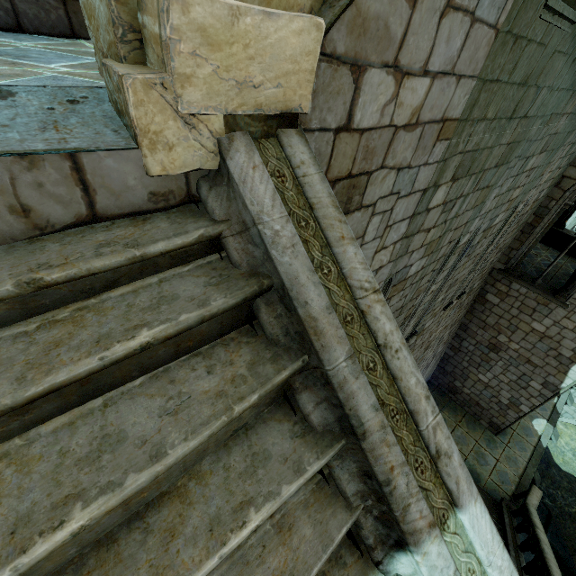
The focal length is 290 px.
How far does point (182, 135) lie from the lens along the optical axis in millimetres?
1240

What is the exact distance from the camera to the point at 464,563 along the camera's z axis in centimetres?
143

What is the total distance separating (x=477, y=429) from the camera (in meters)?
13.9

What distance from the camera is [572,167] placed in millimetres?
8758

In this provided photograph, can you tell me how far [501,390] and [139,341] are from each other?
1612 centimetres

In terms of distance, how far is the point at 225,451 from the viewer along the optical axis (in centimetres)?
128

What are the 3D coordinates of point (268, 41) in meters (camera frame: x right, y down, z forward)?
(-0.08, -1.02, 1.20)

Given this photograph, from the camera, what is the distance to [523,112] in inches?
147

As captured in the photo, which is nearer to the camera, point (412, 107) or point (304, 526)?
point (304, 526)

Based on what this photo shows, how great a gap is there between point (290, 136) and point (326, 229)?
0.54 meters

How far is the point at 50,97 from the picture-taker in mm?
1288

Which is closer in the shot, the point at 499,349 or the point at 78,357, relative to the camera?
the point at 78,357

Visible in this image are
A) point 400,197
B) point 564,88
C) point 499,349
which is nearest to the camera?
point 400,197

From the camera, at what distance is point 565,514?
17.5 meters

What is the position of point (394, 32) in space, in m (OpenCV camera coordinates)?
(0.62, -1.48, 1.67)

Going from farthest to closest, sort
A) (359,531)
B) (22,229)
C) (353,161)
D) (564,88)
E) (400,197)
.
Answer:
(564,88)
(400,197)
(353,161)
(359,531)
(22,229)

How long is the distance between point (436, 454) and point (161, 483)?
4.30ft

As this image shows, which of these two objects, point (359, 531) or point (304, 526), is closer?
point (304, 526)

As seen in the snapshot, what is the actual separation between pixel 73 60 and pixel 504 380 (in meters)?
16.3

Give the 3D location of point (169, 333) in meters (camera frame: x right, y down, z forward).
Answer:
(-0.47, 0.18, 1.14)

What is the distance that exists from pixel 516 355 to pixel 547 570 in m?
6.87

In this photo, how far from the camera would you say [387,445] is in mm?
1346

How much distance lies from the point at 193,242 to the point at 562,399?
73.2 ft
